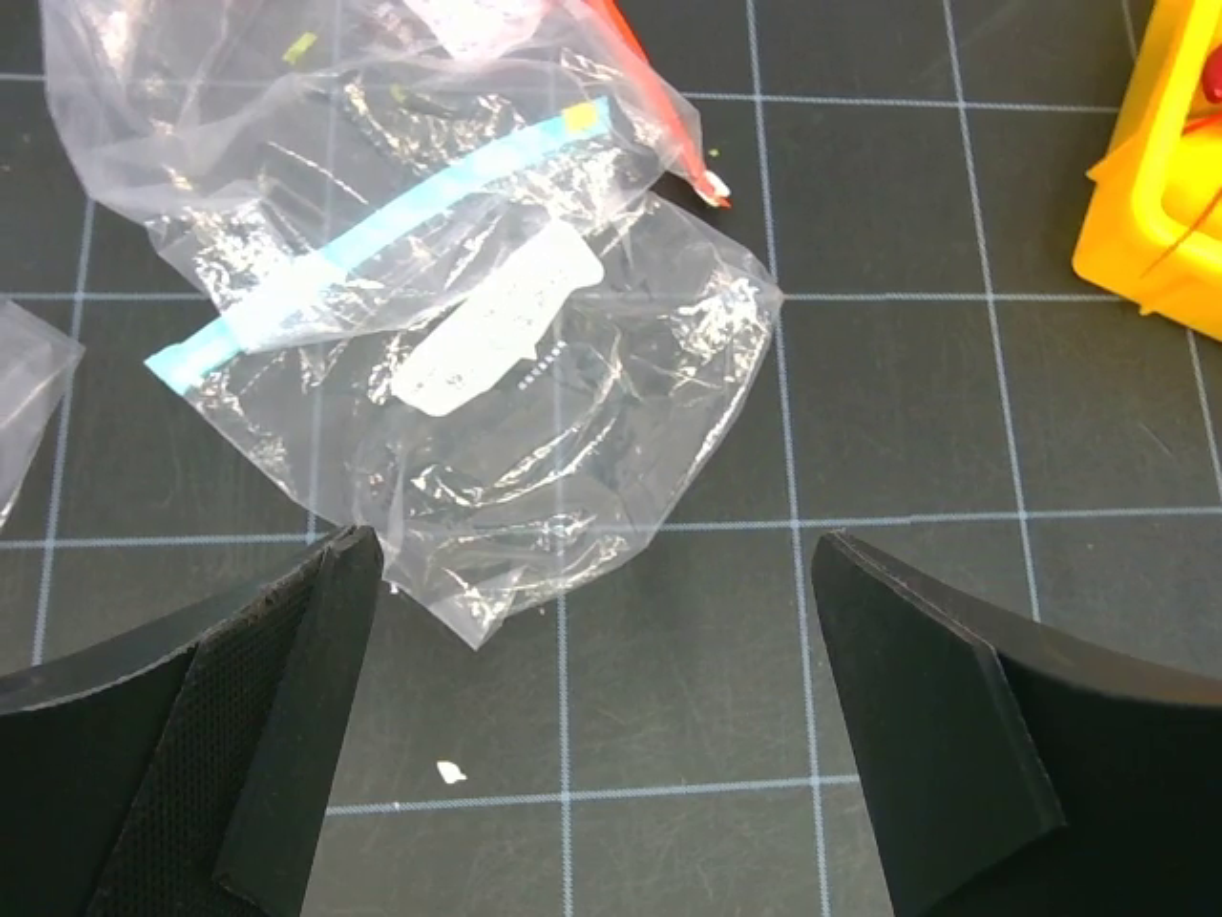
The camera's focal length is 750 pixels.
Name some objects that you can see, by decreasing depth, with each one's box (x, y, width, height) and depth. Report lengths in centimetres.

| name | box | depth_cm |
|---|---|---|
| white paper scrap | [391, 222, 214, 194] | 33.5 |
| clear plastic zip bag | [149, 195, 632, 451] | 32.7 |
| clear plastic zip bag | [42, 0, 657, 352] | 31.9 |
| yellow plastic container | [1073, 0, 149, 340] | 31.3 |
| clear plastic zip bag | [0, 300, 84, 227] | 30.4 |

